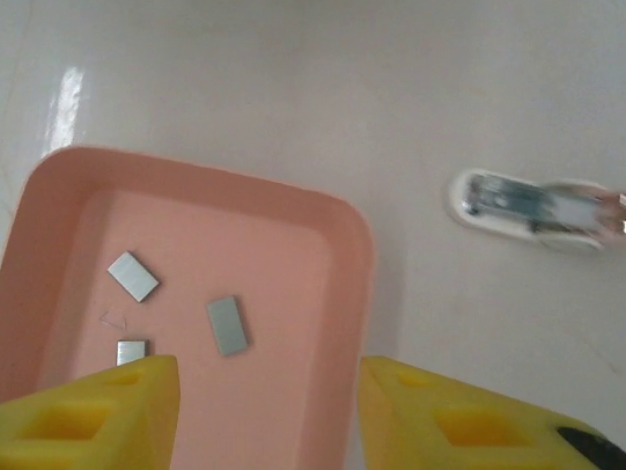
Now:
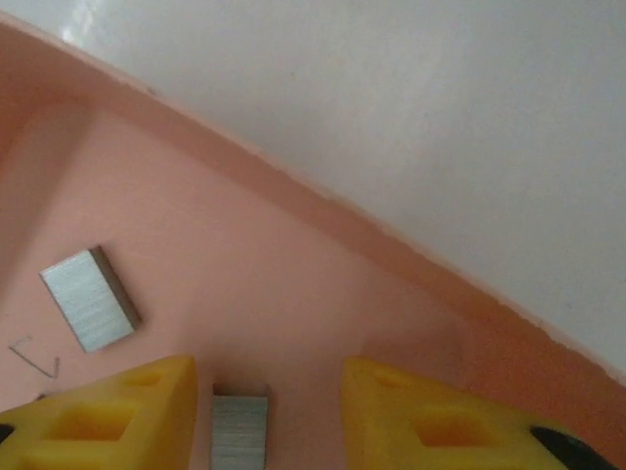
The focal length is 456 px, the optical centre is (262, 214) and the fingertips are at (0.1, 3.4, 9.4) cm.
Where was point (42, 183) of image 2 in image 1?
[98, 230]
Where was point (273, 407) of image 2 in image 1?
[242, 304]
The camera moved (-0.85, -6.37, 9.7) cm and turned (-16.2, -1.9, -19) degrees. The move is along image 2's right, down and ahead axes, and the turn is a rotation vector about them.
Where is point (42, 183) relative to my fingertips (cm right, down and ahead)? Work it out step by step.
Same point in image 1: (98, 230)
Lens distortion: small
With the camera's turn undone = (98, 230) rotated by (16.2, 1.9, 19) degrees = (133, 47)
Parallax in y = 47 - 183 = -136 px
Pixels from centre = 47 - 214 = -167 px
Depth = (focal length * move down - pixels from centre * move ahead) / parallax = (456 * (-6.37) - (-167) * 9.7) / (-136) = (-2904.72 - (-1619.9)) / (-136) = -1284.82 / (-136) = 9.4 cm
Right of the camera = (x - centre x) * depth / focal length = (42 - 262) * 9.4 / 456 = -4.5 cm
Down from the camera = (y - centre y) * depth / focal length = (183 - 214) * 9.4 / 456 = -0.6 cm
Offset = (right, down, depth) - fingertips = (-4.5, -0.6, 9.4) - (0.1, 3.4, 9.4) = (-4.6, -4.0, 0.0) cm
Is that point where the fingertips would close? no
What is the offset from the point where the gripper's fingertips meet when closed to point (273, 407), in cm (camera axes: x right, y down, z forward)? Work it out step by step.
Same point in image 1: (242, 304)
Lens distortion: small
With the camera's turn undone = (242, 304) rotated by (16.2, 1.9, 19) degrees = (250, 167)
Parallax in y = 167 - 407 = -240 px
Pixels from centre = 167 - 214 = -47 px
Depth = (focal length * move down - pixels from centre * move ahead) / parallax = (456 * (-6.37) - (-47) * 9.7) / (-240) = (-2904.72 - (-455.9)) / (-240) = -2448.82 / (-240) = 10.2 cm
Right of the camera = (x - centre x) * depth / focal length = (273 - 262) * 10.2 / 456 = 0.2 cm
Down from the camera = (y - centre y) * depth / focal length = (407 - 214) * 10.2 / 456 = 4.3 cm
Offset = (right, down, depth) - fingertips = (0.2, 4.3, 10.2) - (0.1, 3.4, 9.4) = (0.1, 0.9, 0.8) cm
Is that point where the fingertips would close? maybe
